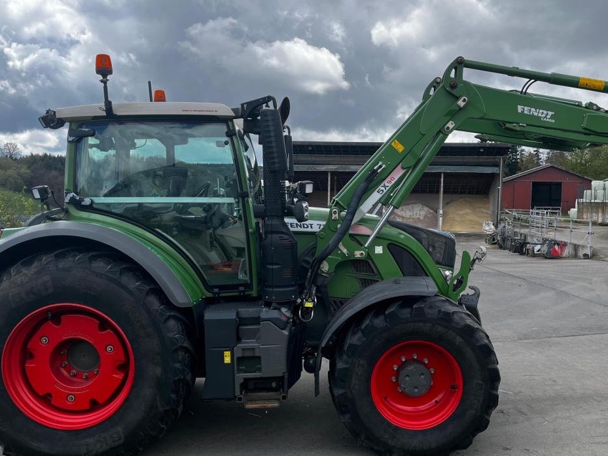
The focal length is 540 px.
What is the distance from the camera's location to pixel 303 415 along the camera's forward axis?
4575 millimetres

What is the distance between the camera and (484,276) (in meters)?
13.8

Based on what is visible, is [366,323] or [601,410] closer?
[366,323]

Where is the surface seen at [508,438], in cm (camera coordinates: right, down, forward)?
(157, 162, 402)

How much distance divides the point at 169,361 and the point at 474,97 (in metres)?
3.09

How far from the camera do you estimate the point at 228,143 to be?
4050mm

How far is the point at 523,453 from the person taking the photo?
3767mm

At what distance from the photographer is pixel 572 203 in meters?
42.4

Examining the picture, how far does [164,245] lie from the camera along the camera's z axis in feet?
13.1

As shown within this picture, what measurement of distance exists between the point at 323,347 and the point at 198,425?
4.52 ft

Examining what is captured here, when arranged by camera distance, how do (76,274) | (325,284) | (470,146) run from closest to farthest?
(76,274)
(325,284)
(470,146)

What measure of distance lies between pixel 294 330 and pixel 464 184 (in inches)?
945

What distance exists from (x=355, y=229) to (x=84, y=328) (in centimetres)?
213

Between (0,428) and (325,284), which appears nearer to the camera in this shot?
(0,428)

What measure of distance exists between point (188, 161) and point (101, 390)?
1719mm

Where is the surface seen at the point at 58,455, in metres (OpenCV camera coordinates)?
(-1.63, 1.52, 3.65)

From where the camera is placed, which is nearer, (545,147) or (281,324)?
(281,324)

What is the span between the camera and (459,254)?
66.1ft

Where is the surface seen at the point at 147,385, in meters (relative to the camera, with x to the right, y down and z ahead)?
(-1.04, 1.05, 3.65)

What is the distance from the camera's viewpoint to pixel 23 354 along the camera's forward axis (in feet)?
12.5

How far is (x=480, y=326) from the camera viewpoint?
3.87 m

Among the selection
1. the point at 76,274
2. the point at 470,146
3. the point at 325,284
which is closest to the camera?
the point at 76,274

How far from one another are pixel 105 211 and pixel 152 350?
1118mm
